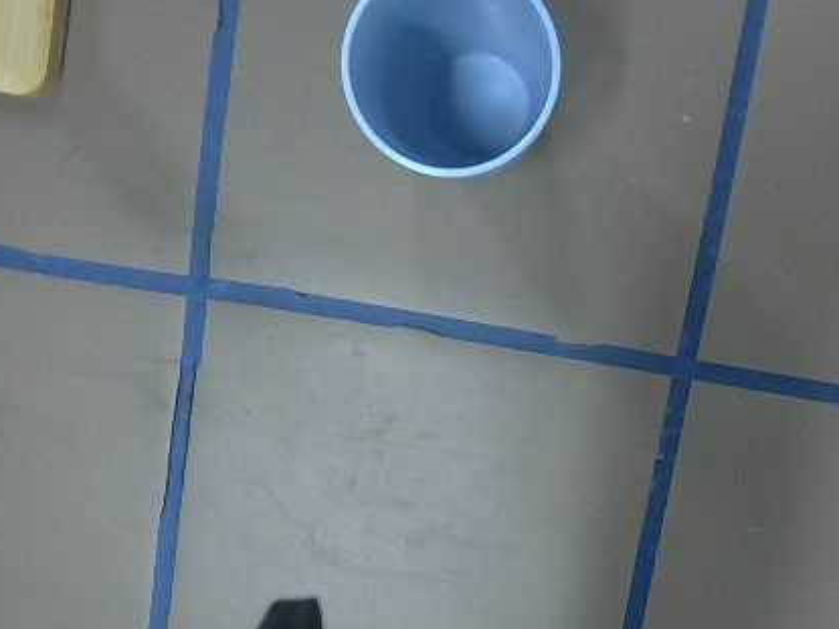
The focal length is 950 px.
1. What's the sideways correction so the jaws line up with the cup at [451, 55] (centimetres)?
5.8 cm to the left.
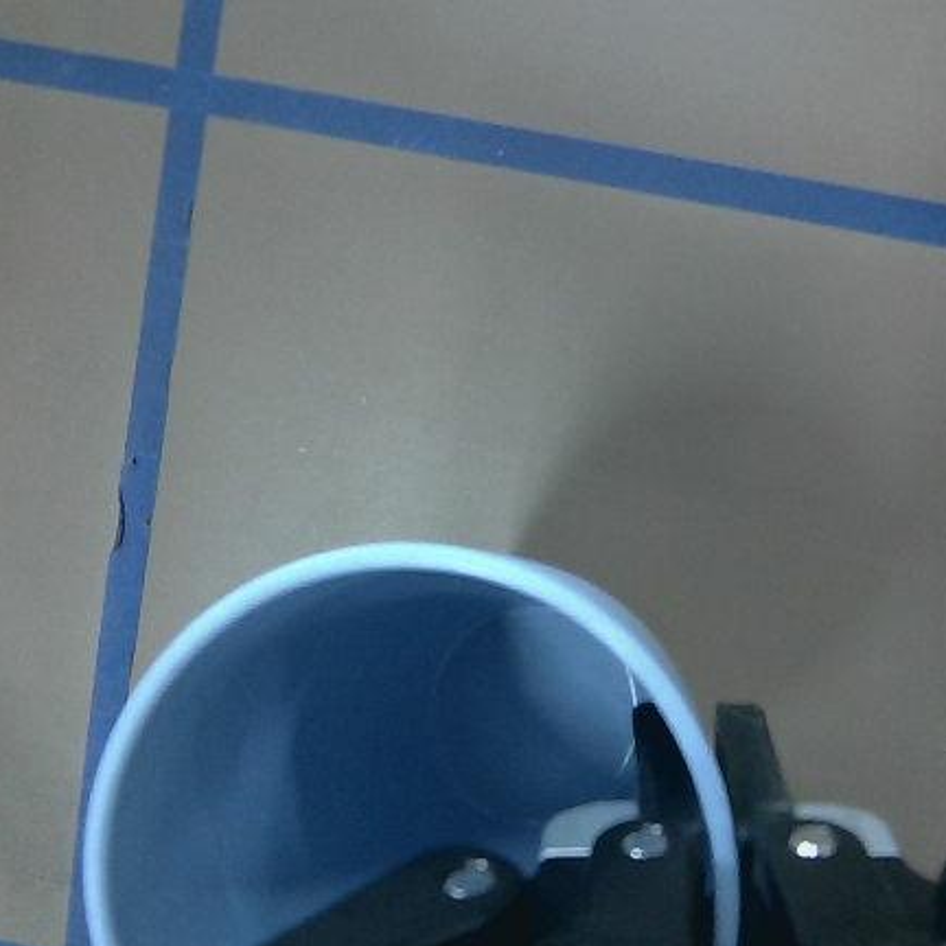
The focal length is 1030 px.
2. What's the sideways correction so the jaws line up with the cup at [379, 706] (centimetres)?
6.5 cm to the left.
